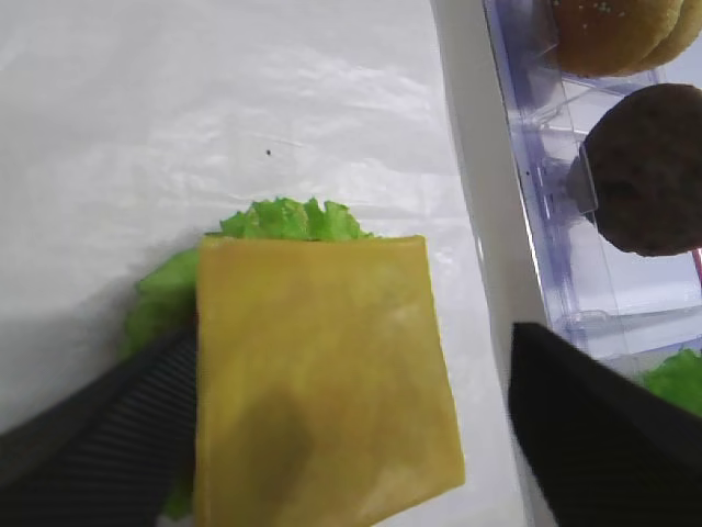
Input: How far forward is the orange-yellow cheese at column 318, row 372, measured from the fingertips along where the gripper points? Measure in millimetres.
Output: 26 millimetres
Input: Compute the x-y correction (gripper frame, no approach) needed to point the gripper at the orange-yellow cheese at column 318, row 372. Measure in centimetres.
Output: 1.0 centimetres left and 2.1 centimetres down
